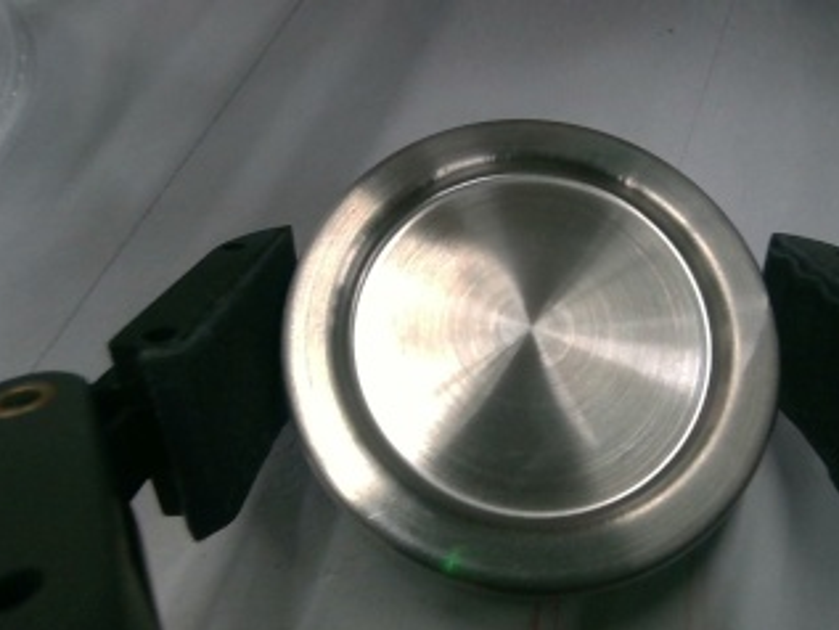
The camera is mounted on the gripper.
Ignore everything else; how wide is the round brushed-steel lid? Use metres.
~0.065 metres

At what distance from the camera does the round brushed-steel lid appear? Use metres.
~0.078 metres

